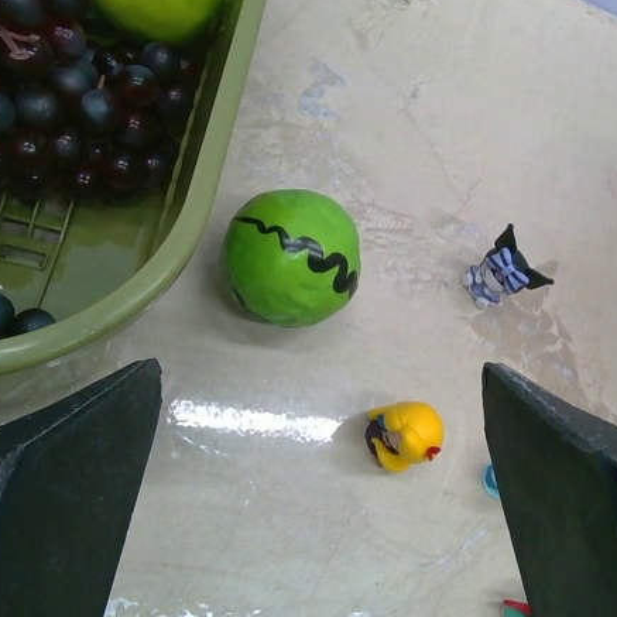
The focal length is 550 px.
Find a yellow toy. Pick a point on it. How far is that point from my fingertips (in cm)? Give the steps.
Where the fingertips would meet: pixel (318, 373), depth ≈ 14.8 cm
Yellow toy: pixel (404, 435), depth ≈ 30.5 cm
Ahead = object depth − fingertip depth = 30.5 − 14.8 = 15.7 cm
Right of the fingertips ≈ 3.9 cm
Down from the fingertips ≈ 6.0 cm
Total distance = √(ahead² + right² + down²) = √(15.7² + 3.9² + 6.0²) = 17.3 cm
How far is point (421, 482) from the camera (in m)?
0.356
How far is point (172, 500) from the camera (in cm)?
29.6
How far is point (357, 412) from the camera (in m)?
0.355
